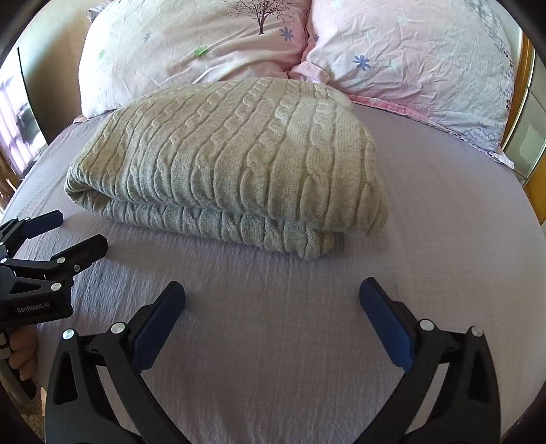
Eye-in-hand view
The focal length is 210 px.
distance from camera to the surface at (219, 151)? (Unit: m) Around 0.095m.
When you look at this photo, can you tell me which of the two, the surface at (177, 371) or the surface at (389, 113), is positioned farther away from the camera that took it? The surface at (389, 113).
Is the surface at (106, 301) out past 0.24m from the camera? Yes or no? No.
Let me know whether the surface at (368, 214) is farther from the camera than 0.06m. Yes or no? Yes.
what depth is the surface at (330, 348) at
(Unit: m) Around 0.091m.
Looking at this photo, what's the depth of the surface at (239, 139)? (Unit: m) Around 0.099m.
